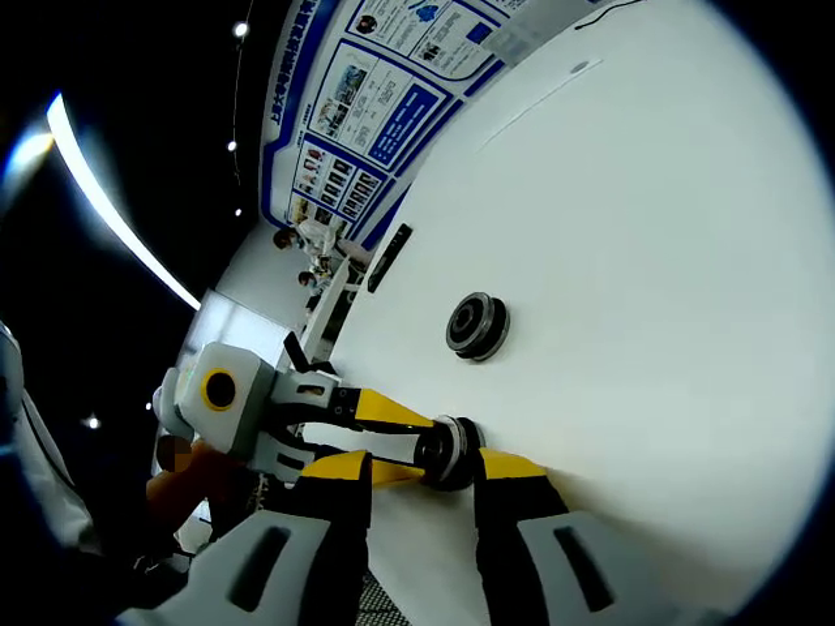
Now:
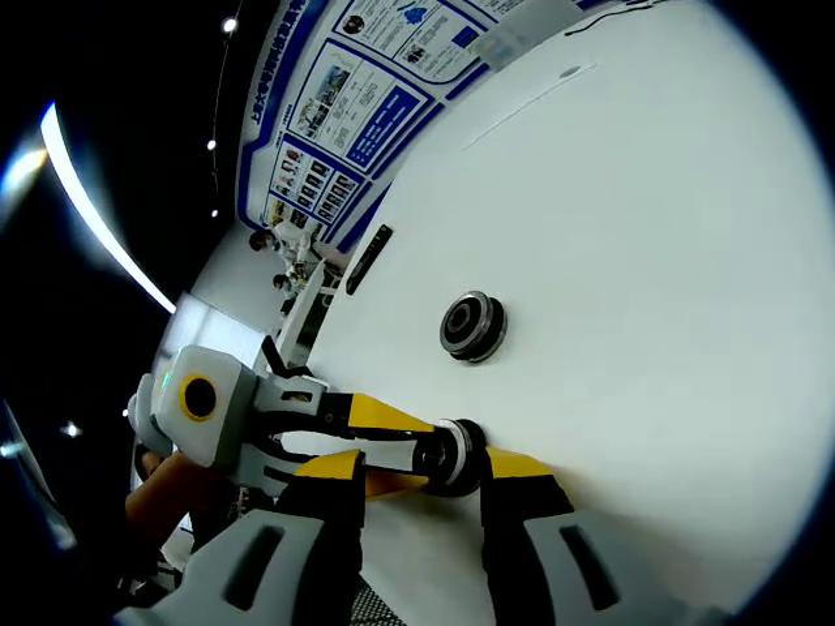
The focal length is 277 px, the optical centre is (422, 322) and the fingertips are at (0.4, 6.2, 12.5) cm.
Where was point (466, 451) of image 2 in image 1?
[460, 448]
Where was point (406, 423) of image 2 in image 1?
[408, 418]
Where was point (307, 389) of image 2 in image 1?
[320, 383]
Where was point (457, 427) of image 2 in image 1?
[455, 423]
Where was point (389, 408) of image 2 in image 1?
[394, 403]
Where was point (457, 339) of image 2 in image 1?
[460, 338]
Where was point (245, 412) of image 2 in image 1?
[263, 404]
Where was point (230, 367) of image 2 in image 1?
[249, 362]
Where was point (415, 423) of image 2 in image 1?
[417, 418]
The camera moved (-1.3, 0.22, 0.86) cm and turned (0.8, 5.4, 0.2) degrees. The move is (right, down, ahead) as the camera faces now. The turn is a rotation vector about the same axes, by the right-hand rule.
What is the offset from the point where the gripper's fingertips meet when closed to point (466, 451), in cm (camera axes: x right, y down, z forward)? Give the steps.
Match in image 1: (460, 448)
Lens distortion: small
Without the rotation = (460, 448) rotated by (-0.8, -5.4, -0.2) degrees = (434, 452)
Parallax in x = 434 - 466 = -32 px
Pixels from centre = 434 - 422 = 12 px
Depth = (focal length * move right - pixels from centre * move ahead) / parallax = (277 * (-1.3) - 12 * 0.86) / (-32) = (-360.1 - 10.32) / (-32) = -370.42 / (-32) = 11.6 cm
Right of the camera ≈ 2.0 cm
Down from the camera ≈ 5.9 cm
From the fingertips = (right, down, depth) - fingertips = (2.0, 5.9, 11.6) - (0.4, 6.2, 12.5) = (1.6, -0.3, -0.9) cm
Between the fingers? yes
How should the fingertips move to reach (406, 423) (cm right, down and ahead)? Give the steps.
Match in image 1: (408, 418)
Lens distortion: small
Without the rotation = (408, 418) rotated by (-0.8, -5.4, -0.2) degrees = (382, 423)
Parallax in x = 382 - 406 = -24 px
Pixels from centre = 382 - 422 = -40 px
Depth = (focal length * move right - pixels from centre * move ahead) / parallax = (277 * (-1.3) - (-40) * 0.86) / (-24) = (-360.1 - (-34.4)) / (-24) = -325.7 / (-24) = 13.6 cm
Right of the camera ≈ -0.8 cm
Down from the camera ≈ 5.2 cm
From the fingertips = (right, down, depth) - fingertips = (-0.8, 5.2, 13.6) - (0.4, 6.2, 12.5) = (-1.2, -1.0, 1.1) cm
Between the fingers? maybe
